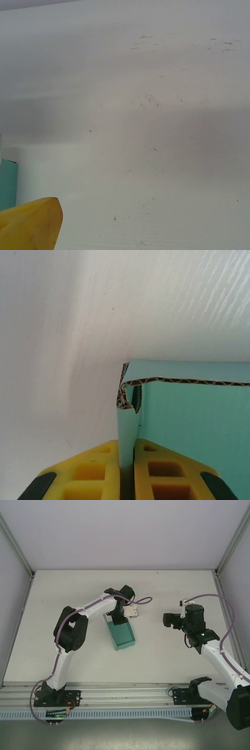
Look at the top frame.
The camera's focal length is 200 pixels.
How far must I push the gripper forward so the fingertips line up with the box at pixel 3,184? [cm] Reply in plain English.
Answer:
The box at pixel 3,184 lies ahead of the gripper tips, along the gripper axis, by 12.7 cm.
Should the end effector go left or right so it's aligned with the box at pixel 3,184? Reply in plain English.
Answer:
Compared with the jaws, the box at pixel 3,184 is off to the left.
